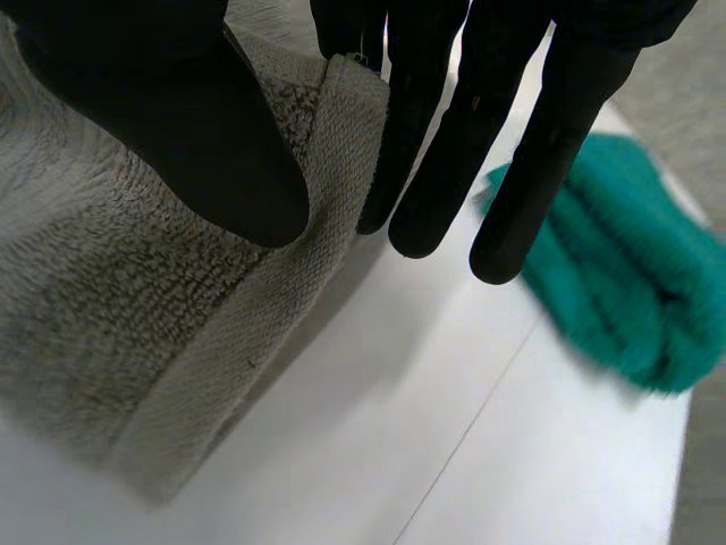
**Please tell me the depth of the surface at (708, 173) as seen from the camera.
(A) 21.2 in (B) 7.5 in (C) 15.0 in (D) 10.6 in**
A

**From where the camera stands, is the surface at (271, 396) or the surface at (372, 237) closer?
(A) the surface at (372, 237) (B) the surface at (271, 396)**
B

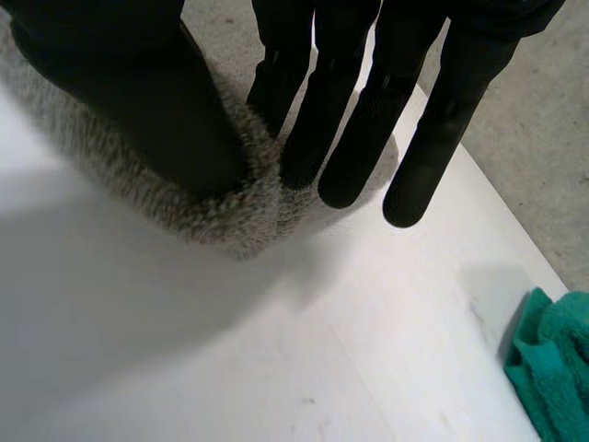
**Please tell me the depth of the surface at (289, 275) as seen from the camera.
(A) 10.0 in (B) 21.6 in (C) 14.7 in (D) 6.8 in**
D

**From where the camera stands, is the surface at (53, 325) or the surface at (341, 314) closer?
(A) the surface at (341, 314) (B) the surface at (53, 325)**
B

